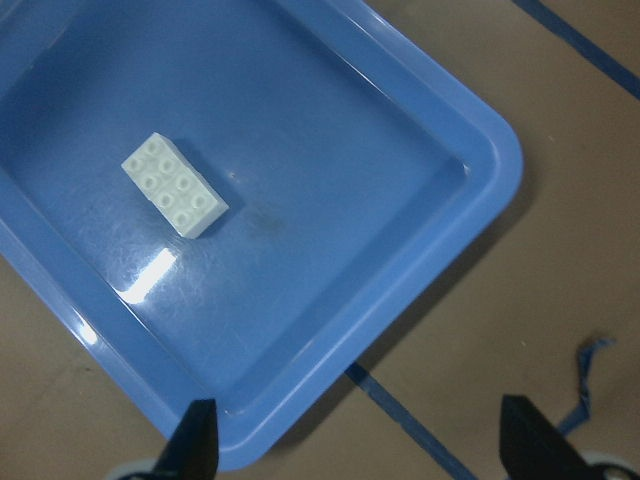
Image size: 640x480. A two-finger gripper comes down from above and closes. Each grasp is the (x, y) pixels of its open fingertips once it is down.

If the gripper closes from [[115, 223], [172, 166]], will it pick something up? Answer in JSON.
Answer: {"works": false, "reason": "finger_hits_object"}

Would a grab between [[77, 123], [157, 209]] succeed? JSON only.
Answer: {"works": false, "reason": "finger_hits_object"}

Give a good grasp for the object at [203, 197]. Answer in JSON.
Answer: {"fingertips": [[151, 215], [210, 158]]}

